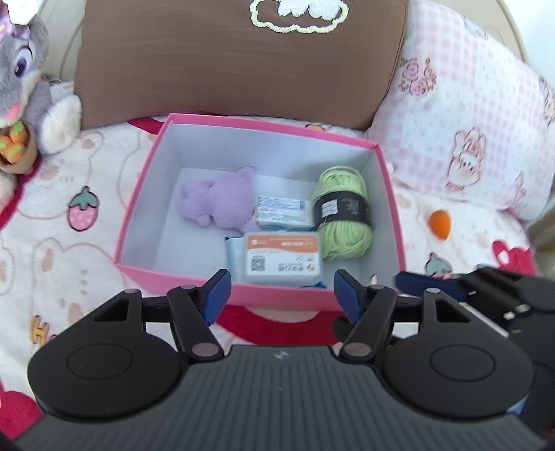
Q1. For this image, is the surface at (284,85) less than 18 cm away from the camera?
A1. nope

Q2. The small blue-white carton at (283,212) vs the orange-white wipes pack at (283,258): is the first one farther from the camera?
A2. yep

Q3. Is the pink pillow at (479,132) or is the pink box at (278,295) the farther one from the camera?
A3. the pink pillow

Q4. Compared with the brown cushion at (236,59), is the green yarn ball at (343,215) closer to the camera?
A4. yep

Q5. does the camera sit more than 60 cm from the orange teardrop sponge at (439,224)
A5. nope

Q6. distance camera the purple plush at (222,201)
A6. 32.4 cm

